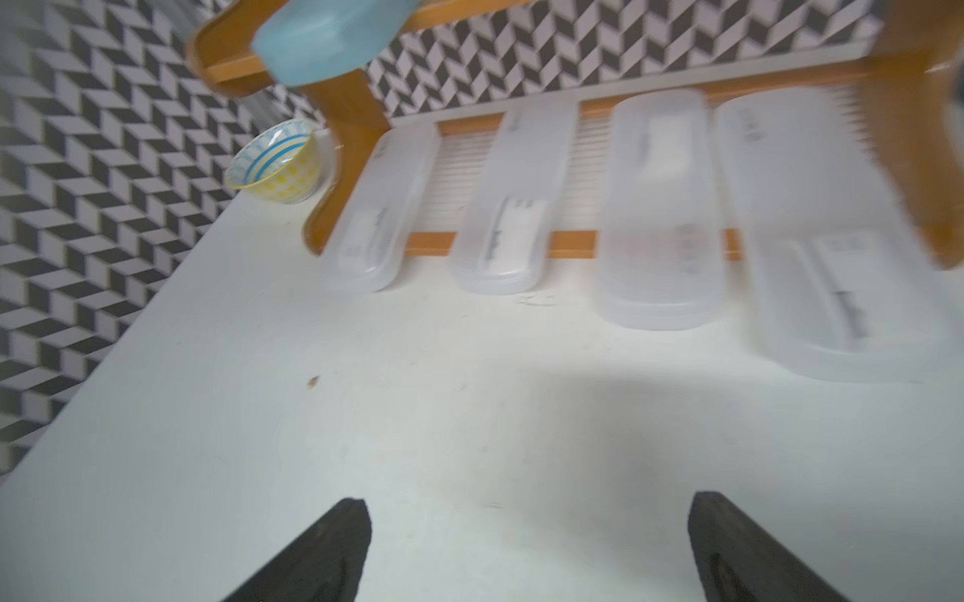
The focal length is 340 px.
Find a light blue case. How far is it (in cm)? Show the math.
Location: (319, 38)
Edge pixels: (251, 43), (388, 43)
Size in pixels = 388 - 251 = 137 px
True size ≈ 6.8 cm
Depth = focal length · true size / size in pixels = 340 · 6.8 / 137 = 16.9 cm
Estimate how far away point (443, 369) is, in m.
0.257
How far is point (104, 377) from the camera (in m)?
0.369
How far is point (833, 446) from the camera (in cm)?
17.2
